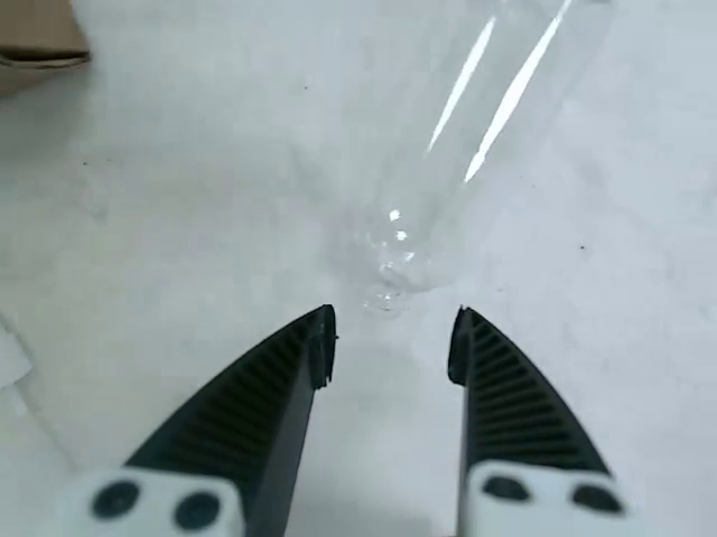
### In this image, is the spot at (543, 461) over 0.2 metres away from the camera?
no

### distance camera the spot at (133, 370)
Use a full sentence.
The spot at (133, 370) sits 0.213 metres from the camera.

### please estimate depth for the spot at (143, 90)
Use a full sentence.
In this image, the depth of the spot at (143, 90) is roughly 0.178 metres.

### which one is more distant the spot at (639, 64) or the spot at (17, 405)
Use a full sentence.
As for the spot at (639, 64) and the spot at (17, 405), the farther away is the spot at (17, 405).

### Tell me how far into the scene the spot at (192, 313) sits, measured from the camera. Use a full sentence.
The spot at (192, 313) appears at a camera distance of 0.204 metres.

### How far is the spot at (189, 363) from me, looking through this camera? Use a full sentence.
The spot at (189, 363) is at a depth of 0.211 metres.

